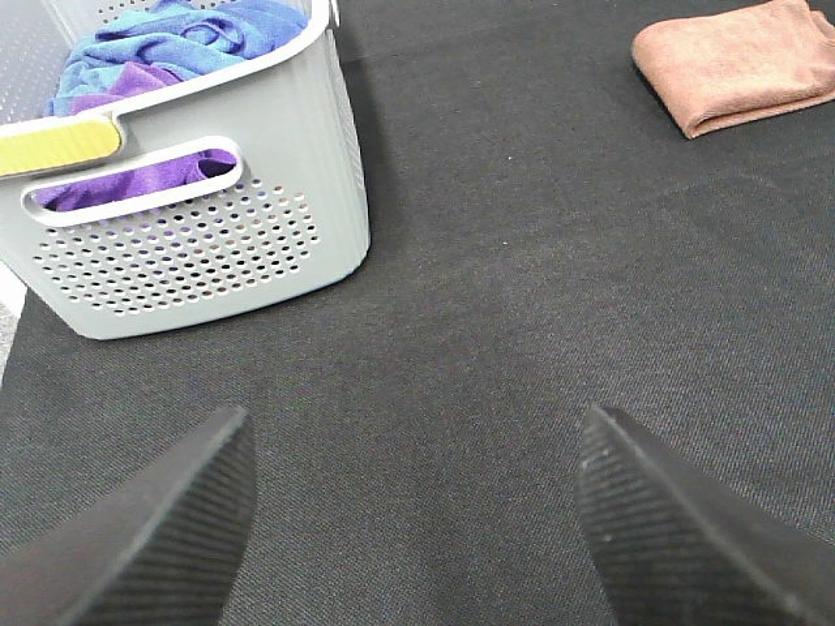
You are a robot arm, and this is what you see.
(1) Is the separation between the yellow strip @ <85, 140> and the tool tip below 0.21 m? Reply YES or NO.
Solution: NO.
